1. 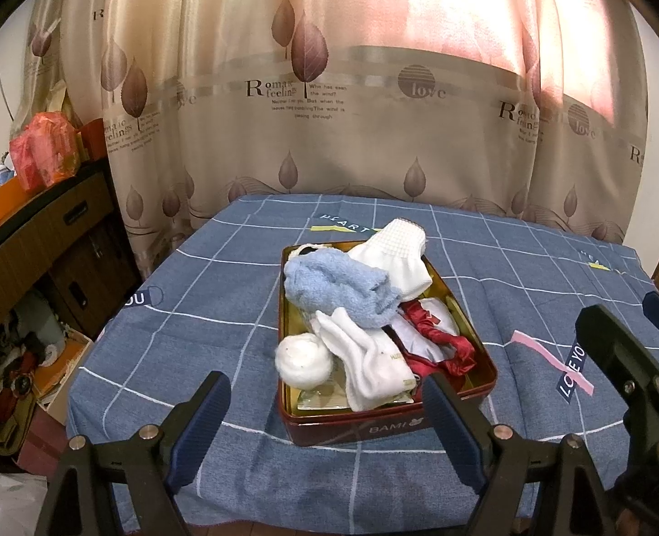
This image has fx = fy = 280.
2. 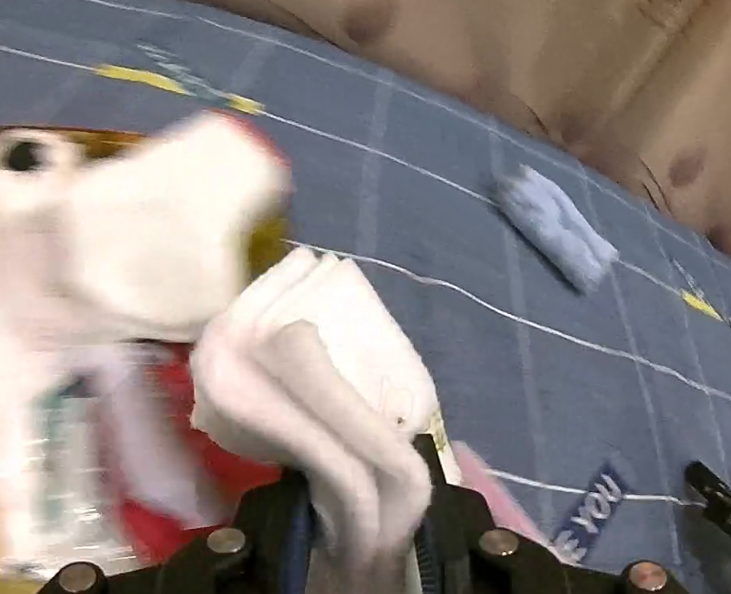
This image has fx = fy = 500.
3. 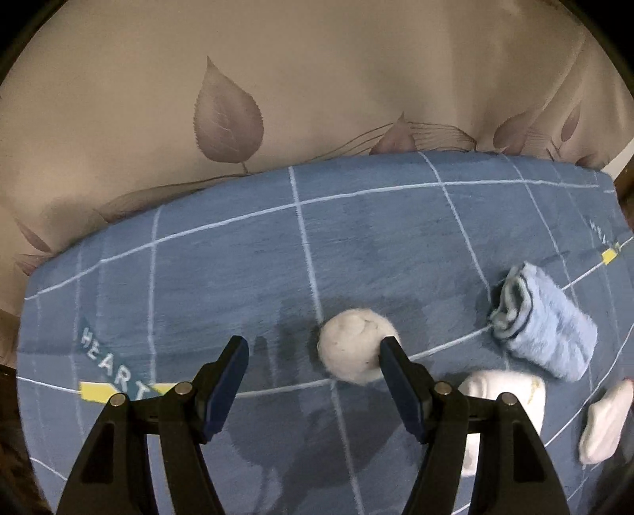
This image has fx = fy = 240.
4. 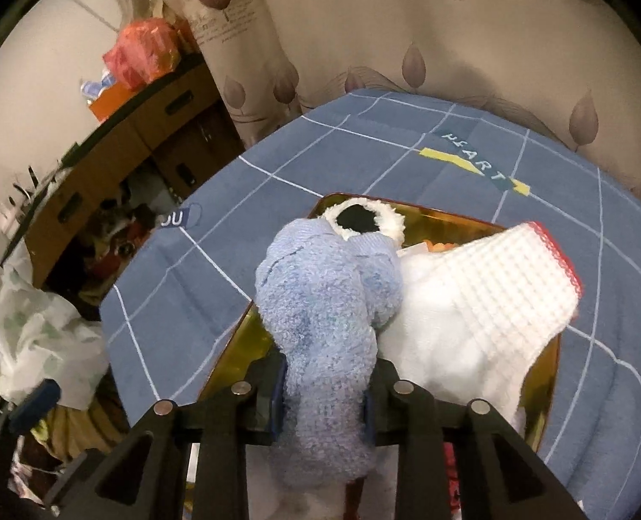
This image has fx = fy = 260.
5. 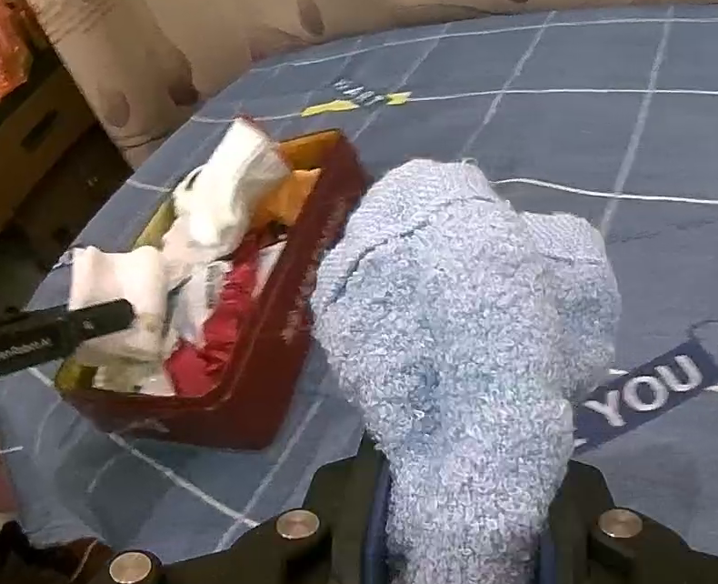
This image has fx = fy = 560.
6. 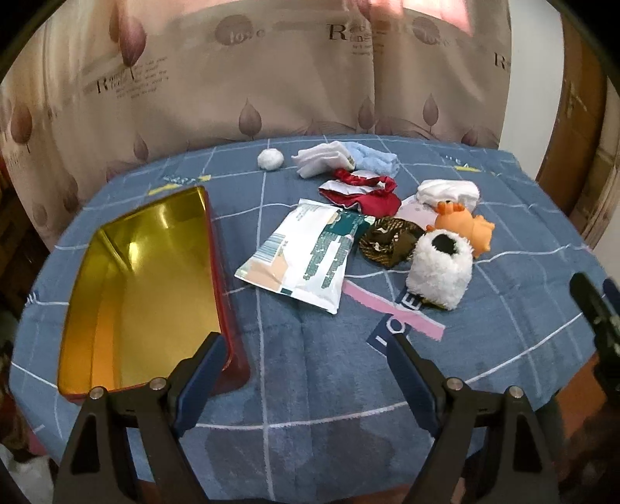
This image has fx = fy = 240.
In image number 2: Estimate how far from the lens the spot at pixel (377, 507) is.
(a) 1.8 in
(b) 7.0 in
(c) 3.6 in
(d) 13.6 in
(c)
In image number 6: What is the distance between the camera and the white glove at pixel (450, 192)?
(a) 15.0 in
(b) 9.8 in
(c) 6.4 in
(b)
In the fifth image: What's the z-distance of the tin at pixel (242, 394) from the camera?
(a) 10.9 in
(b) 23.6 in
(a)
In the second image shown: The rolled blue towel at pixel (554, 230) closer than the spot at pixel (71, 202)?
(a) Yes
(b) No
(b)
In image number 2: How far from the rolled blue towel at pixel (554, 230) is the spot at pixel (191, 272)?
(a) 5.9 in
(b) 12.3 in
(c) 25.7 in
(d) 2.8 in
(b)
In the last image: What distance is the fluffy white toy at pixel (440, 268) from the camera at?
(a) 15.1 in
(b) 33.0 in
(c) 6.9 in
(c)
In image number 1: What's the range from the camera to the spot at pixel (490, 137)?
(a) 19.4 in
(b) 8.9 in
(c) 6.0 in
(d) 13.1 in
(a)
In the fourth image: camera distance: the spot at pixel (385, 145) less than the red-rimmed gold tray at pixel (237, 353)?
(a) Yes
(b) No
(b)
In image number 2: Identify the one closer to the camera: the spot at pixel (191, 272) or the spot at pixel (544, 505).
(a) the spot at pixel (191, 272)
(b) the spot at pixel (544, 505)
(a)
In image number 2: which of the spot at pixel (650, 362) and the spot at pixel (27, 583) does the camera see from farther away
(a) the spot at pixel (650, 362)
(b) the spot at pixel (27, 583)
(a)
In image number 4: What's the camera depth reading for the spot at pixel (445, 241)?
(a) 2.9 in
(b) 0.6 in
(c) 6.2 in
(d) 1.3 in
(c)
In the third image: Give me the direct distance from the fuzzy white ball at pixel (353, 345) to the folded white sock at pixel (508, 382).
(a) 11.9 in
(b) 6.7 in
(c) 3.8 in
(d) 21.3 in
(c)
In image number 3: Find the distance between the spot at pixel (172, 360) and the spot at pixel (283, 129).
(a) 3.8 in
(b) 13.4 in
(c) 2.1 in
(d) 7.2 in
(d)
